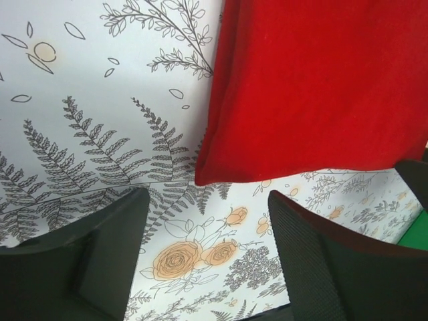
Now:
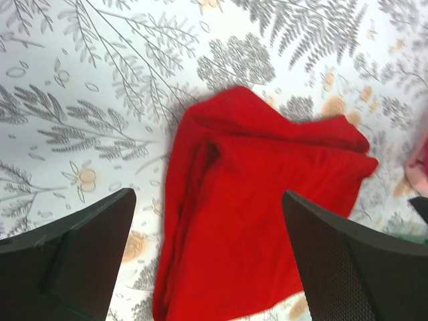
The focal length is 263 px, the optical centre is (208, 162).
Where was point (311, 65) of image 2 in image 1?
out of view
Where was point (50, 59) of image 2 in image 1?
out of view
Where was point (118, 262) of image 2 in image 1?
on the gripper
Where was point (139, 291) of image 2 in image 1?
out of view
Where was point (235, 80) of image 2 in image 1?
out of view
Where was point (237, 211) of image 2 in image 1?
out of view
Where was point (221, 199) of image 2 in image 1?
out of view
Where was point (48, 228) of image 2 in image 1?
on the gripper
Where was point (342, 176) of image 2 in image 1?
out of view
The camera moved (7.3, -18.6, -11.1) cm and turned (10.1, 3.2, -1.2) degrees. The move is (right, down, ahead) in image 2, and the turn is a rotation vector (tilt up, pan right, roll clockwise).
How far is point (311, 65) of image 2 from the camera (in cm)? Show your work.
Same point in image 1: out of view, so can't triangulate
Estimated depth ≈ 24.8 cm
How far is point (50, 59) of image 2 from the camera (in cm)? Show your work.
Same point in image 1: out of view, so can't triangulate
Estimated depth ≈ 15.0 cm
